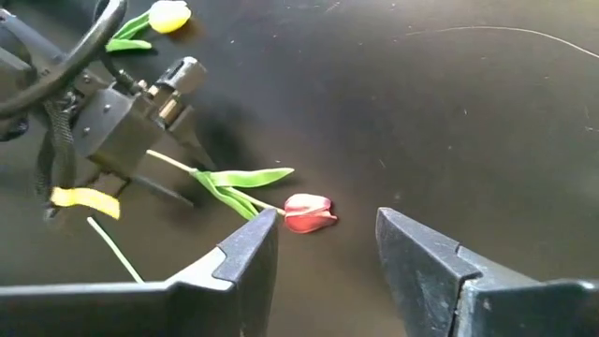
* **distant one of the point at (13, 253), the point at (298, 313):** point at (13, 253)
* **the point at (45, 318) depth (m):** 0.035
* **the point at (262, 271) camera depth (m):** 0.077
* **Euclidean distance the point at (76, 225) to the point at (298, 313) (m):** 0.288
